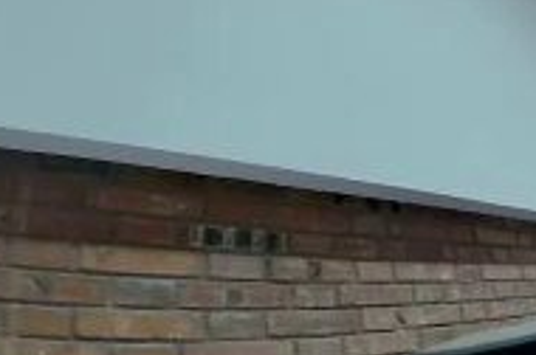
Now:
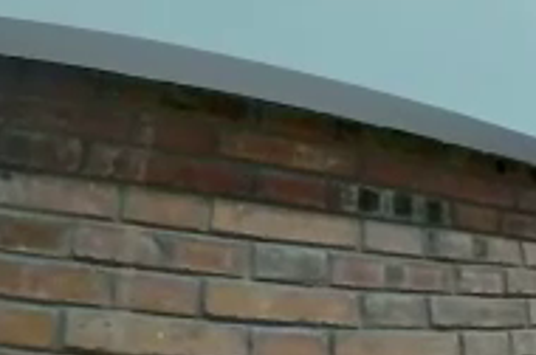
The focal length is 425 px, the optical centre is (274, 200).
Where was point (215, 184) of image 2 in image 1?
[82, 231]
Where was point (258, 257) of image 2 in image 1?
[118, 289]
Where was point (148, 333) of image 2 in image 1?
[32, 353]
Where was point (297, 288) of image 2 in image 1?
[151, 311]
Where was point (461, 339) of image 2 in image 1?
[295, 345]
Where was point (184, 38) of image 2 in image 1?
[45, 126]
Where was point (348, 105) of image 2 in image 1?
[186, 165]
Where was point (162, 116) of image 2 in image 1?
[38, 178]
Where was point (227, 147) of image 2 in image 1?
[91, 201]
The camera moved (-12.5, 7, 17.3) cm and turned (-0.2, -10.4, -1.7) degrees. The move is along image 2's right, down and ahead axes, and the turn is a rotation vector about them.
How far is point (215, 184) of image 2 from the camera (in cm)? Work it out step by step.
In image 1: (82, 231)
Lens distortion: too large to triangulate
Depth ~ 60.8 cm
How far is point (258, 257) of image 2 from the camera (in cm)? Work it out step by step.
In image 1: (118, 289)
Lens distortion: too large to triangulate
Depth ~ 59.8 cm
